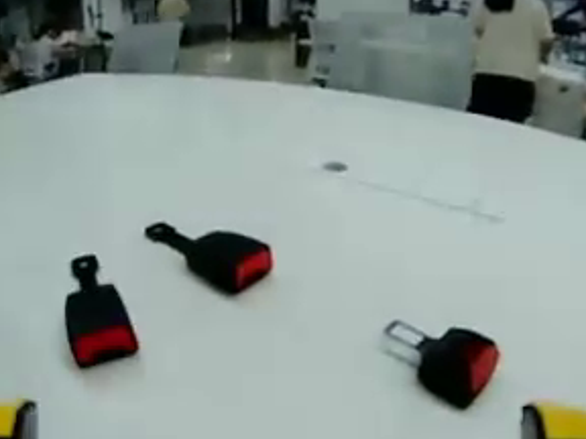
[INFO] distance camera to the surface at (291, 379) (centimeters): 28
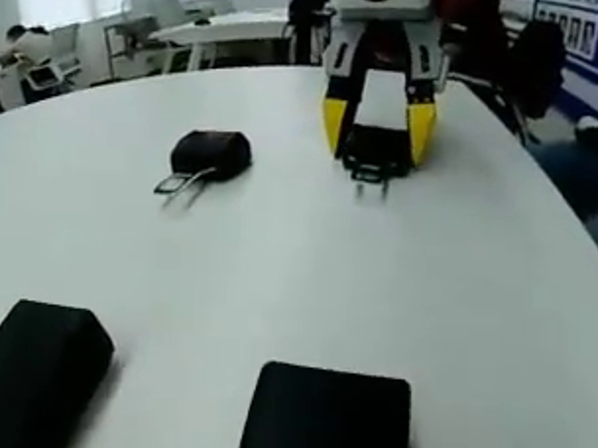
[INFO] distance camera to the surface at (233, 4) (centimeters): 352
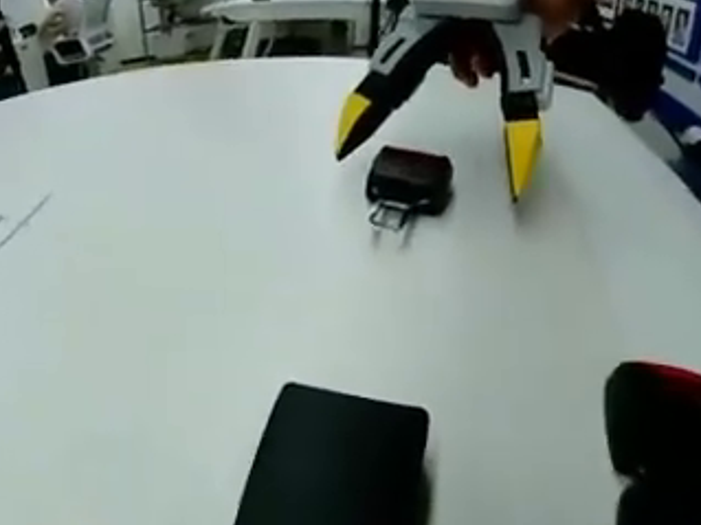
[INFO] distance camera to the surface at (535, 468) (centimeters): 15
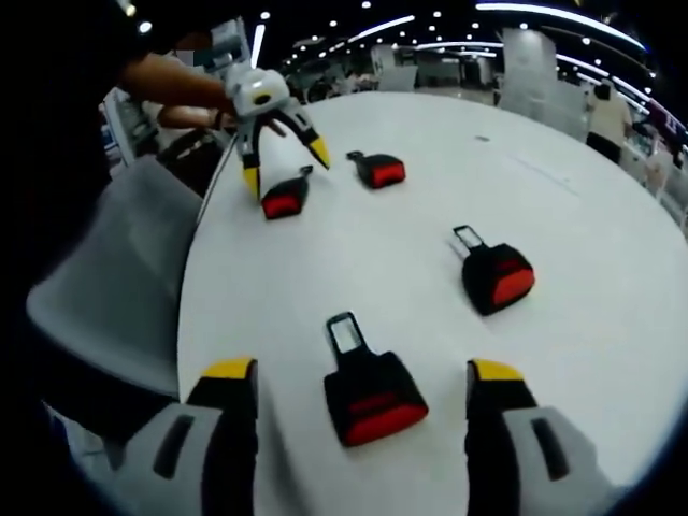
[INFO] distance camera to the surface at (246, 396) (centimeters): 8
